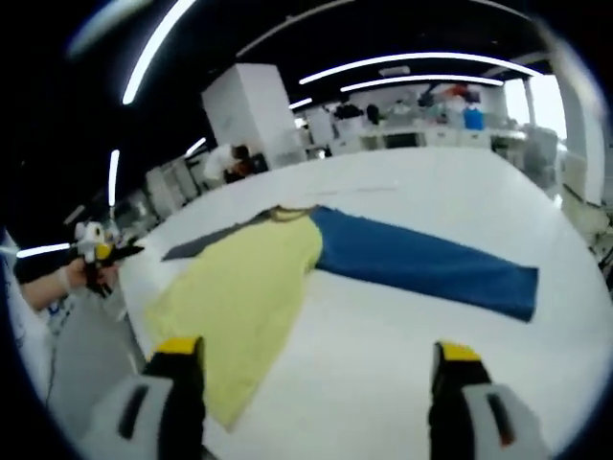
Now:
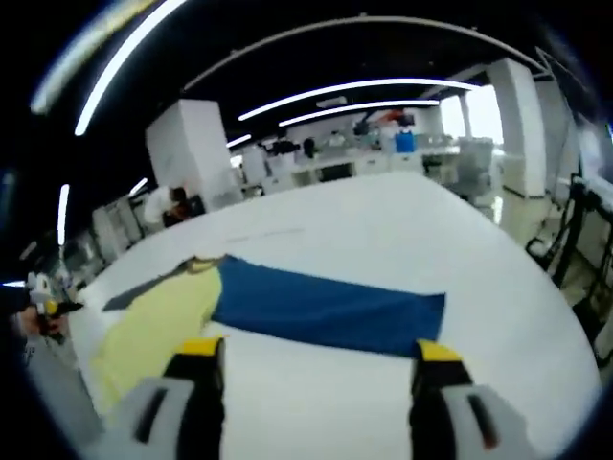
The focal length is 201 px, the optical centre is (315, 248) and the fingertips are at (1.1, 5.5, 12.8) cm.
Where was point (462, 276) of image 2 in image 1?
[550, 255]
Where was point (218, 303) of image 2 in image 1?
[322, 251]
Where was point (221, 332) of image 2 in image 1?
[328, 280]
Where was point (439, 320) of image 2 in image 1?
[534, 292]
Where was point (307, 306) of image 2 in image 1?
[424, 260]
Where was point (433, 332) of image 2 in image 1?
[531, 301]
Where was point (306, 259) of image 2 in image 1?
[409, 216]
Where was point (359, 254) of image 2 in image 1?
[458, 218]
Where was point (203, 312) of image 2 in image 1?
[307, 260]
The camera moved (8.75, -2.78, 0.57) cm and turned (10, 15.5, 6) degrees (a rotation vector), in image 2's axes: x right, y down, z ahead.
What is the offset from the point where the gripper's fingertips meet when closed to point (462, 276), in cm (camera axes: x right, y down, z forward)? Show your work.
Same point in image 1: (550, 255)
Lens distortion: too large to triangulate
Depth by eye ≈ 22.1 cm
Right of the camera ≈ 20.1 cm
Down from the camera ≈ 3.8 cm
From the fingertips = (right, down, depth) − fingertips = (20.1, 3.8, 22.1) − (1.1, 5.5, 12.8) = (19.0, -1.7, 9.3) cm
Between the fingers? no
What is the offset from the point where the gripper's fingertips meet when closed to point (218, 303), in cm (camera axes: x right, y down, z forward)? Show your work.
Same point in image 1: (322, 251)
Lens distortion: too large to triangulate
Depth by eye ≈ 29.2 cm
Right of the camera ≈ -15.7 cm
Down from the camera ≈ 8.9 cm
From the fingertips = (right, down, depth) − fingertips = (-15.7, 8.9, 29.2) − (1.1, 5.5, 12.8) = (-16.8, 3.4, 16.4) cm
Between the fingers? no
